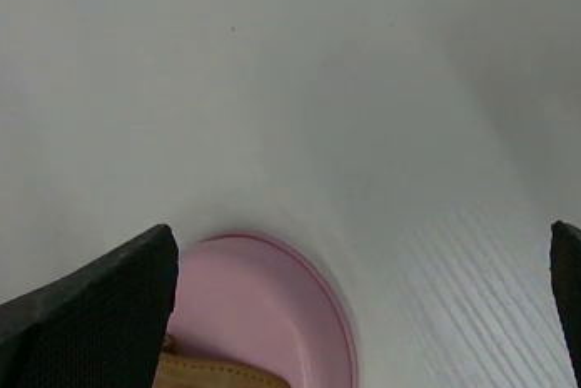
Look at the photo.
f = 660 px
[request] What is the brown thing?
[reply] a leather-like piece with stitching
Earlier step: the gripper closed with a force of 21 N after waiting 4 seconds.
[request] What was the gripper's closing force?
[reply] 21 N
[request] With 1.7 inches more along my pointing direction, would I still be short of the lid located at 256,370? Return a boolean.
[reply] False
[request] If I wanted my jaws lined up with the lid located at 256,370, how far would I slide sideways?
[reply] Approximately 1.6 inches left.
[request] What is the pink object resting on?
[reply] The pink object is on a white surface.
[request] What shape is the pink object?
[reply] The pink object is round.
